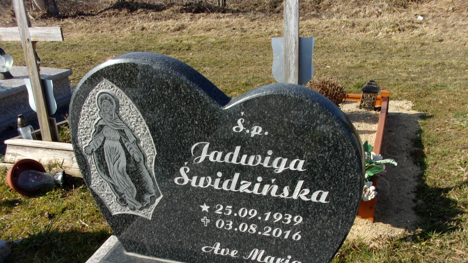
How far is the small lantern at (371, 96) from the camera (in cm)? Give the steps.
Opposite edges: (372, 78), (367, 109)
Real size ~ 25.9 cm
Apparent size = sqrt((372 - 367)**2 + (109 - 78)**2) = 31 px
Focal length ~ 450 px
Distance from the camera = focal length * real size / apparent size = 450 * 25.9 / 31 = 376.0 cm
